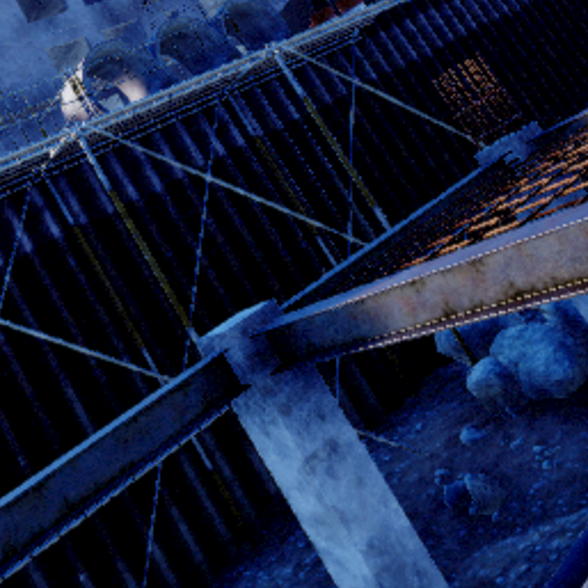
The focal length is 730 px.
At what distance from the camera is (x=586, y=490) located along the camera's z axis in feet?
31.1

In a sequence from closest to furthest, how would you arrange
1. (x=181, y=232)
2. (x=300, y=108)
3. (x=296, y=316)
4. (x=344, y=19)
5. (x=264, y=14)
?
(x=296, y=316) < (x=181, y=232) < (x=344, y=19) < (x=300, y=108) < (x=264, y=14)

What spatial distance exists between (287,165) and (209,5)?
40.1 m

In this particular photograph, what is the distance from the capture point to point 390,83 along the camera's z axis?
15.7 metres

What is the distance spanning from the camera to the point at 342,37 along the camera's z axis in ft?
50.1

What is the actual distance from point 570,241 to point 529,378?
6924 mm

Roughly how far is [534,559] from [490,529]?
114 cm

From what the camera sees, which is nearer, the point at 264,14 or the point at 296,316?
the point at 296,316

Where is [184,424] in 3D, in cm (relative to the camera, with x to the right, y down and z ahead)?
(-98, 107, 646)

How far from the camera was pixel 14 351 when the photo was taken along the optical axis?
32.2 feet

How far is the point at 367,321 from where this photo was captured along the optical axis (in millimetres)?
5866

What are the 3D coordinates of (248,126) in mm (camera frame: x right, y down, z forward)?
(-835, -3010, 12964)

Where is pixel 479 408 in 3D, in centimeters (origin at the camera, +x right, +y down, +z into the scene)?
(247, 149, 1184)

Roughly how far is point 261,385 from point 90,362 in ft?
14.8

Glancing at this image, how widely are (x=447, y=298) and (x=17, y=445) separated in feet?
21.6

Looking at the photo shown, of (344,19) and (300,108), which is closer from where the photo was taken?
(344,19)

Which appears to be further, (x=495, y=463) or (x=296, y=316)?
(x=495, y=463)

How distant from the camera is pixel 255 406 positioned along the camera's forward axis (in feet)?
22.7

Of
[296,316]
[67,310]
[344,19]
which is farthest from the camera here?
[344,19]

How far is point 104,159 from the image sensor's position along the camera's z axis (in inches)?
445

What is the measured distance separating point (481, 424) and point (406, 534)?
4.40 metres

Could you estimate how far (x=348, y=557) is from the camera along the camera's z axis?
7006 millimetres

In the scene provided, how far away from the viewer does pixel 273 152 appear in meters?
13.3
